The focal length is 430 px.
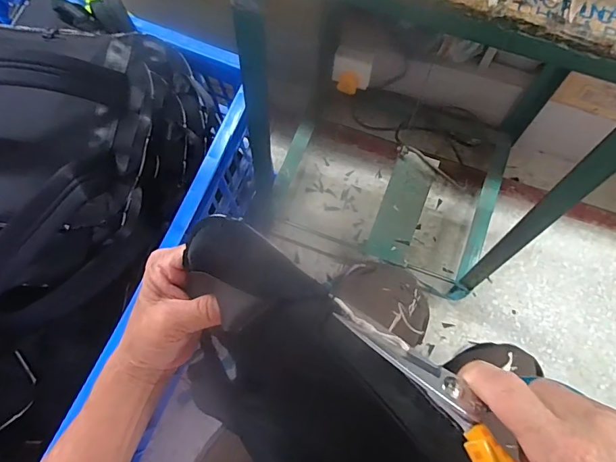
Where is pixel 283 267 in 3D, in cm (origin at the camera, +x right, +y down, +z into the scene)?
(-1.3, 2.0, 23.6)

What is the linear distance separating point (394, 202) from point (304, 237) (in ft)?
0.805

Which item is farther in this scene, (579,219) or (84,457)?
(579,219)

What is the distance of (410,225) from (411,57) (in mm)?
368

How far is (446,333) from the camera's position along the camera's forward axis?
1.000 m

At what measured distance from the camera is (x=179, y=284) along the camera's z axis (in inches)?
11.36

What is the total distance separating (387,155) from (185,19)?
669mm

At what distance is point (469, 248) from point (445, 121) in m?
0.351

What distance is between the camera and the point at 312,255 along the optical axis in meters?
1.068

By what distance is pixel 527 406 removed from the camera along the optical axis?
192mm

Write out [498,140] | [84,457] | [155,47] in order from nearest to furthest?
1. [84,457]
2. [155,47]
3. [498,140]

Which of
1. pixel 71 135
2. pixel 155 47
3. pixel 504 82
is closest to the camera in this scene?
pixel 71 135

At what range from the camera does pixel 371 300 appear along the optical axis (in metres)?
0.526

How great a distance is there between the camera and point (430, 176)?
3.166ft

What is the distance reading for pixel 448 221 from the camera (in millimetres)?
1075

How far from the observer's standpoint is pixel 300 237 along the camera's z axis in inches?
42.89

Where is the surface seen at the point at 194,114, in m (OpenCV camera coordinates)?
(-0.188, -0.193, 0.717)

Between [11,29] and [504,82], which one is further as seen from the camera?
[504,82]

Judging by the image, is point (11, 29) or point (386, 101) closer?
point (11, 29)

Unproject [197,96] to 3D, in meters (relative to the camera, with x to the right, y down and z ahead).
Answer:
(-0.181, -0.220, 0.709)

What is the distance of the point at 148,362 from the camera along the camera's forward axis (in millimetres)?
290

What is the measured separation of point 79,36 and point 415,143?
2.605 ft

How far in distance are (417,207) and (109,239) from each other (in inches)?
25.52
